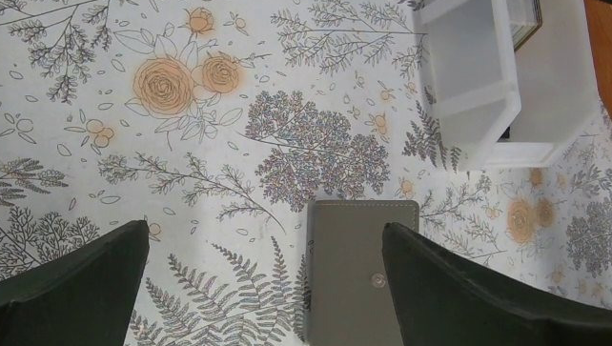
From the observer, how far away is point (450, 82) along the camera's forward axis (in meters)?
0.374

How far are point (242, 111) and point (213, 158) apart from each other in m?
0.041

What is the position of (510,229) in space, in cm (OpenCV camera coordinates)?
(20.1, 5.6, 42.1)

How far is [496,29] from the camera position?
32.7cm

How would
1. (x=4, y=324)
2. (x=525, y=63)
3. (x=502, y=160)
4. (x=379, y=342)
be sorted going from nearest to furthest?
(x=4, y=324), (x=379, y=342), (x=502, y=160), (x=525, y=63)

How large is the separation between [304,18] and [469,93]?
0.148 m

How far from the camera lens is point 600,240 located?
0.499m

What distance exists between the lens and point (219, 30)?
0.940 ft

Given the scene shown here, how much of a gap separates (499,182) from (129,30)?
1.183 ft

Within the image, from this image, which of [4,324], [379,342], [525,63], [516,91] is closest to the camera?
[4,324]

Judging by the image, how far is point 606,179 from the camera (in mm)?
523

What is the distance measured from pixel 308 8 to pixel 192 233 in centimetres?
19.8

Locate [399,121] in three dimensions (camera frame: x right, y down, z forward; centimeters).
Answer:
(8.0, -4.5, 36.3)

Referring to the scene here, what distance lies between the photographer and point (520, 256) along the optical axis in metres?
0.423

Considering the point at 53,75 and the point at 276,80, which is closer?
the point at 53,75

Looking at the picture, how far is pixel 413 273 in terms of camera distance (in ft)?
0.400

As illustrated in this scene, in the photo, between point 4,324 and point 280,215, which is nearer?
point 4,324

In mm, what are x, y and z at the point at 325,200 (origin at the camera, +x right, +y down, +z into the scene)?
(14, 20, 303)

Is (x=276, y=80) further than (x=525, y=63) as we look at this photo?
No

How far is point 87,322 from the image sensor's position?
95 mm

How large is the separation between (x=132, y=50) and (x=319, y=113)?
142mm

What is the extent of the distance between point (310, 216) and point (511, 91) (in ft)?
0.570

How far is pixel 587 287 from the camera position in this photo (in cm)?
47.6
